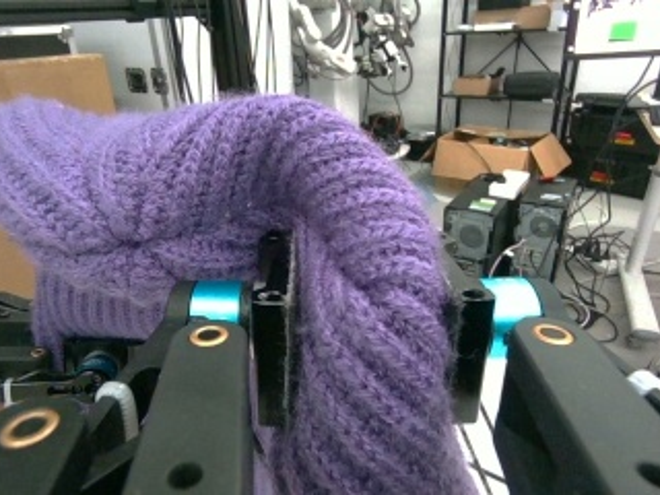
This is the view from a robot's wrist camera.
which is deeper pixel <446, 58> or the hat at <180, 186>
Pixel <446, 58>
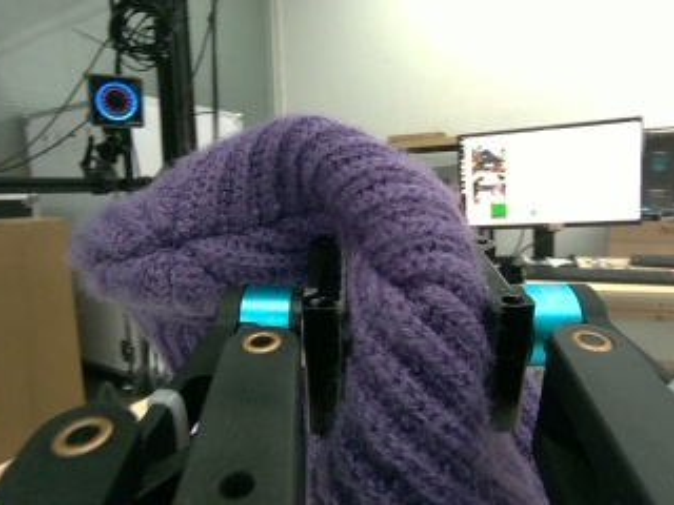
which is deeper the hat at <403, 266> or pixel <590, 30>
Pixel <590, 30>
